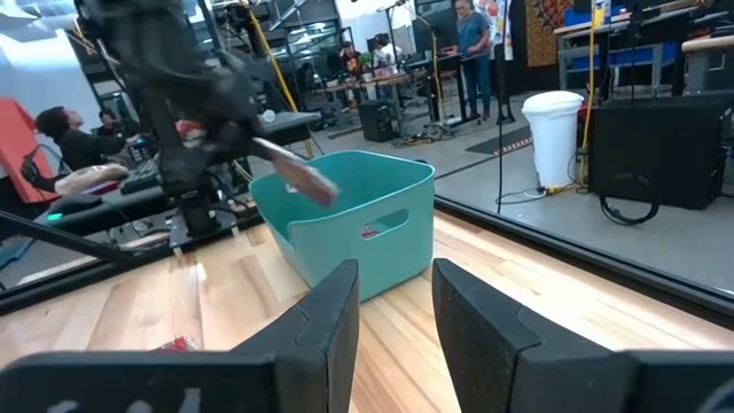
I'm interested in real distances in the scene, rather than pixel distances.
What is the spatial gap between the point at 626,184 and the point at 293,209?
86.81 inches

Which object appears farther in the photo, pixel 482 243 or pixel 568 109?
pixel 568 109

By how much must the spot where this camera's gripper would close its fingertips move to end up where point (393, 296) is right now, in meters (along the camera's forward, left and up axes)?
(0.313, -0.023, -0.082)

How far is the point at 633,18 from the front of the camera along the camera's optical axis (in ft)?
7.209

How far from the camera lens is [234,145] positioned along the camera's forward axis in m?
0.462

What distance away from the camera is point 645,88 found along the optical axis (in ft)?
10.505

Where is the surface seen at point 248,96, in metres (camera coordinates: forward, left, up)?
(0.439, 0.138, 0.132)

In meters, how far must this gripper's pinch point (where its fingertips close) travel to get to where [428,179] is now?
0.304

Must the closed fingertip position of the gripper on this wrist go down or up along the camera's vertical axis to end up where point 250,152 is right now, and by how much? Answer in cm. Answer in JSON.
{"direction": "up", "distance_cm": 9.2}

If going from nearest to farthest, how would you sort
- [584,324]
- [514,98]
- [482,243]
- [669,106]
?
[584,324]
[482,243]
[669,106]
[514,98]

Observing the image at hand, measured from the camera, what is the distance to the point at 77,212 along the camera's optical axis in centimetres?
88.8

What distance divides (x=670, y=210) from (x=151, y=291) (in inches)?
98.15

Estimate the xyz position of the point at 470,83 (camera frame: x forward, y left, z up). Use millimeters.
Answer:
(4479, -1291, 1516)

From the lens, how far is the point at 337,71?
197.06 inches

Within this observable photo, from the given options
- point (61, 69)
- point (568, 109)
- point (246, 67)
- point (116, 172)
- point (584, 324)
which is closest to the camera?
point (584, 324)

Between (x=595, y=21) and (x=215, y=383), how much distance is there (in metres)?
3.105

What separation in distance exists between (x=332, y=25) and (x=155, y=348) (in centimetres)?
511.3

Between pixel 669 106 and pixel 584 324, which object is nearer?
pixel 584 324

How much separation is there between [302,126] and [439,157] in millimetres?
3027

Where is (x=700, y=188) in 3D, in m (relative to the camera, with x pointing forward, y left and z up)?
(1.902, -1.742, 0.102)

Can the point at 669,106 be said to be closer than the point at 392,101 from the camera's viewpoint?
Yes

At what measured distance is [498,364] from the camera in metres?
0.065

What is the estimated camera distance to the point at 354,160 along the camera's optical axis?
0.620m

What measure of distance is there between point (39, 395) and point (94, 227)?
106.3 centimetres

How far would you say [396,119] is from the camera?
4924 mm

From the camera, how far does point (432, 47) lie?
13.672 ft

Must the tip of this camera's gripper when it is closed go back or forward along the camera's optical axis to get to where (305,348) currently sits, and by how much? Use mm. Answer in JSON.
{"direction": "back", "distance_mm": 52}
